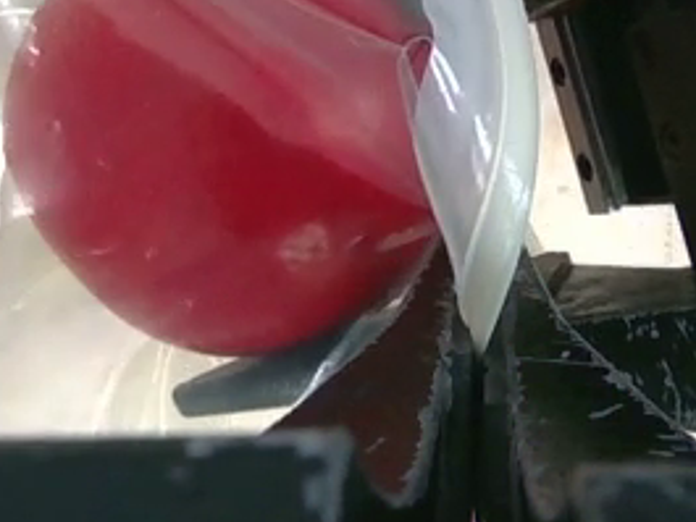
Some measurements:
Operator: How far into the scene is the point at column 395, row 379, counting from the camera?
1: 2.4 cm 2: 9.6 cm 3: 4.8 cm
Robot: 2
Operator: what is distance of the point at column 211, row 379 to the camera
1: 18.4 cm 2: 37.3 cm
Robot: 1
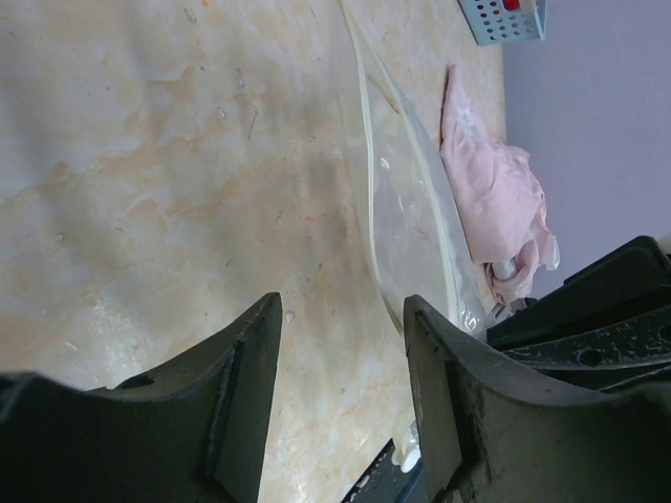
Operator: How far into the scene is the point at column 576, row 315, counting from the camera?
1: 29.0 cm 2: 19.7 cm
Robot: 2
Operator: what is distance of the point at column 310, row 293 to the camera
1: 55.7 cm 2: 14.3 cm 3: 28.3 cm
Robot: 3
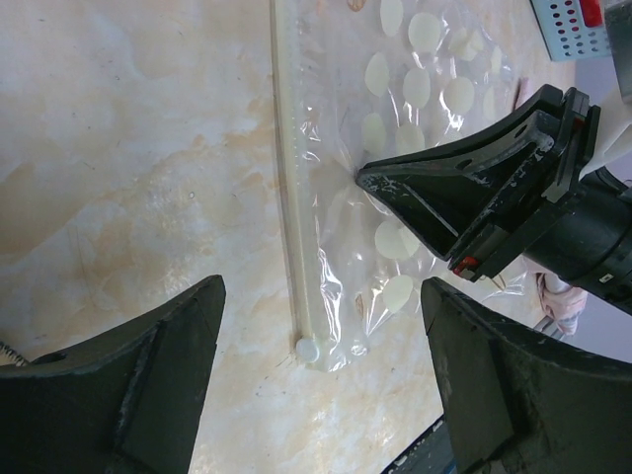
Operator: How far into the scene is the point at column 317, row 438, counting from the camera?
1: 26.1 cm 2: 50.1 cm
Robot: 1
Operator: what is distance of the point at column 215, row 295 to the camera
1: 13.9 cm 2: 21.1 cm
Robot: 1
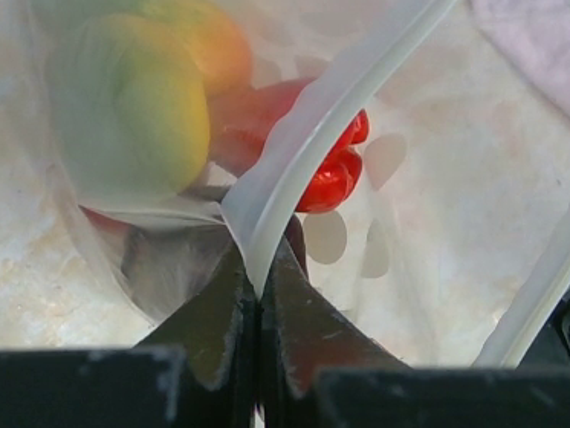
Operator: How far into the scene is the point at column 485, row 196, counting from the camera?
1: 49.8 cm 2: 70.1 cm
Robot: 1
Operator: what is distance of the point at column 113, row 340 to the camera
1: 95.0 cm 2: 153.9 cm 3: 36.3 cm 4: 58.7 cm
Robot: 3
